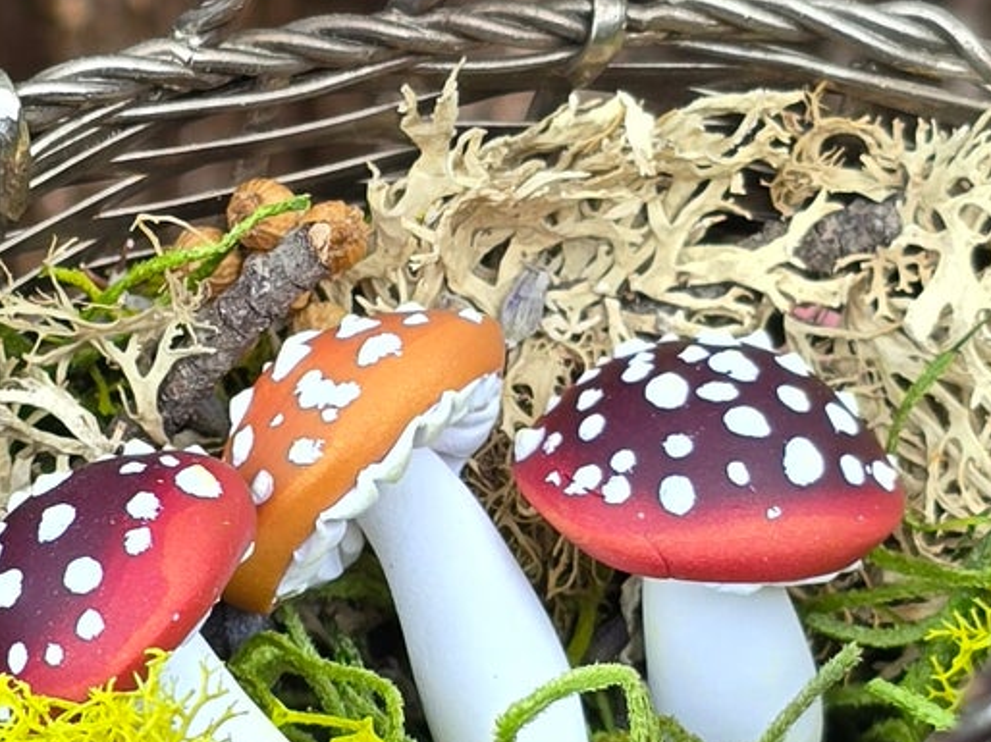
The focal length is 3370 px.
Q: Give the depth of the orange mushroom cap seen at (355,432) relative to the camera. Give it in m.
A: 0.211 m.
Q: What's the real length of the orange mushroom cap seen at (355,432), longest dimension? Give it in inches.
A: 0.9 in.
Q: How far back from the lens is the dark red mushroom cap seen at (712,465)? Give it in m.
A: 0.207 m.
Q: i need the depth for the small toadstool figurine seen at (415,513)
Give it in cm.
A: 22.3 cm.
